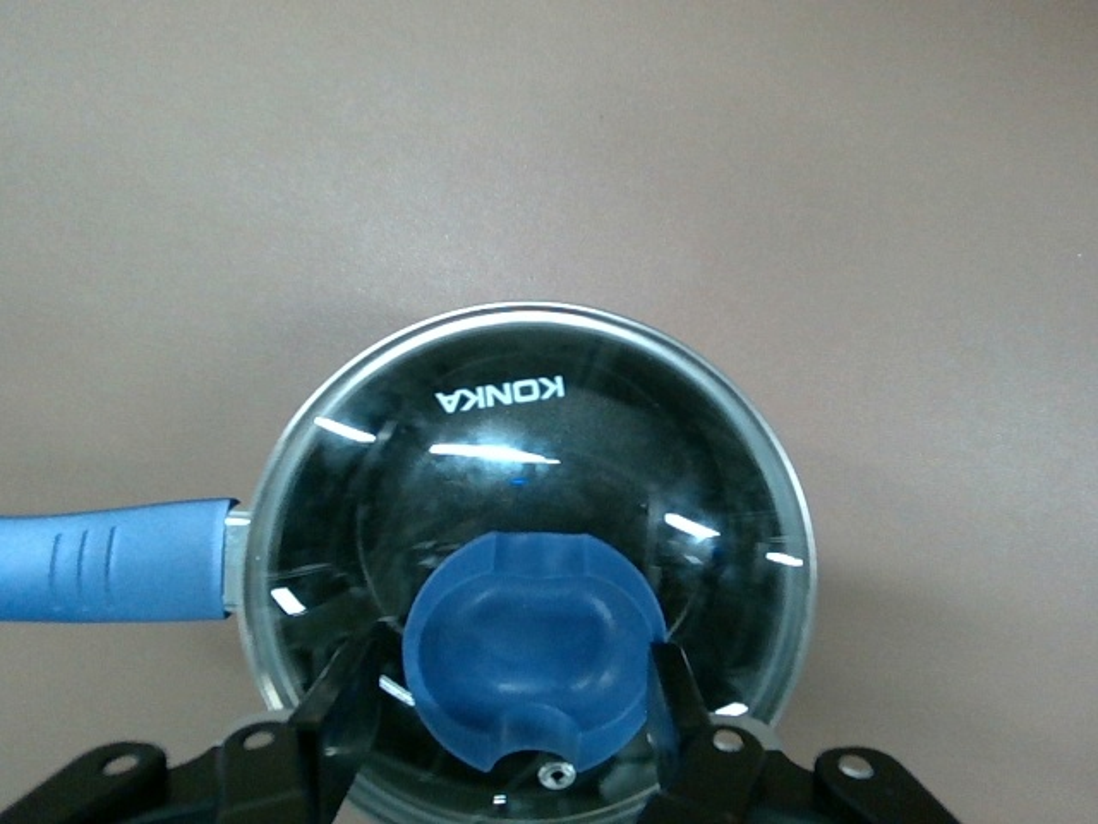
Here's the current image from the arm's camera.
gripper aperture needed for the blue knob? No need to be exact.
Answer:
55 mm.
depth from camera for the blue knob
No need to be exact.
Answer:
147 mm.
